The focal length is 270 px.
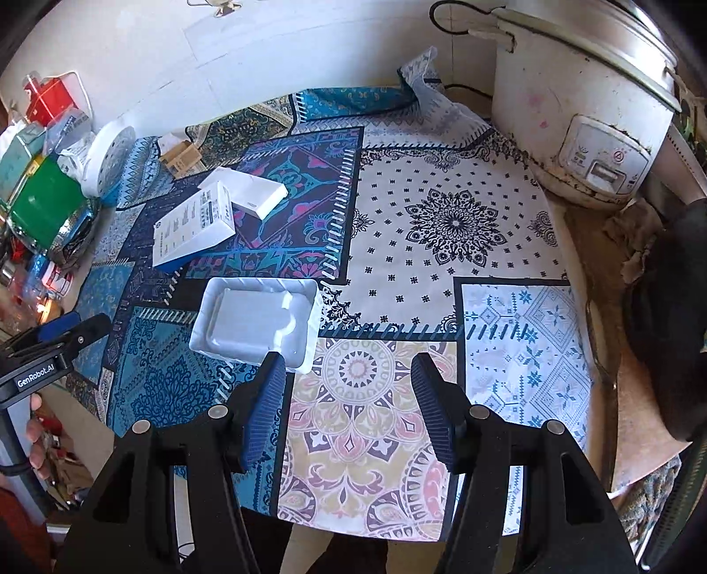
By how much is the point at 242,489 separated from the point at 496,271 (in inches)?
11.53

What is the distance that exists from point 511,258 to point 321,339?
190 millimetres

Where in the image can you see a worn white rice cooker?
(579, 101)

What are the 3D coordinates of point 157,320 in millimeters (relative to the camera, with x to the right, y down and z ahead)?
(-221, 33, 265)

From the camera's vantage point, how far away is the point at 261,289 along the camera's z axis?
222mm

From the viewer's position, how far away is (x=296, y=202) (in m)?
0.303

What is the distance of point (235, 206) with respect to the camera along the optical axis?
310mm

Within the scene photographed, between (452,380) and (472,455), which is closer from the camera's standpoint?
(472,455)

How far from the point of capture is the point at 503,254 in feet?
0.740

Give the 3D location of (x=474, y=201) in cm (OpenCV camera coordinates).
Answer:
(14.0, -9.8, 26.0)

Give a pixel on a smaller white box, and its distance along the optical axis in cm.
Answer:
(252, 190), 30.6 cm

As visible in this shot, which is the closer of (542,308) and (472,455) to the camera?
(472,455)

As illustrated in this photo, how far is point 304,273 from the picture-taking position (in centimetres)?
25.4

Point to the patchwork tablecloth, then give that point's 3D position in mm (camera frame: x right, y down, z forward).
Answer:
[442,186], at (109, -119, 277)

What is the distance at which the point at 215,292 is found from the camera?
22.7 cm

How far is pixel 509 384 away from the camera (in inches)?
6.92

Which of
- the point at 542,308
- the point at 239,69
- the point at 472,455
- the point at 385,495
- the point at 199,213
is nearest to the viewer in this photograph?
the point at 472,455

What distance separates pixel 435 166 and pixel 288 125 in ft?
0.909

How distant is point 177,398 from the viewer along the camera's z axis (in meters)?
0.218

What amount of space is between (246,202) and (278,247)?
0.265ft
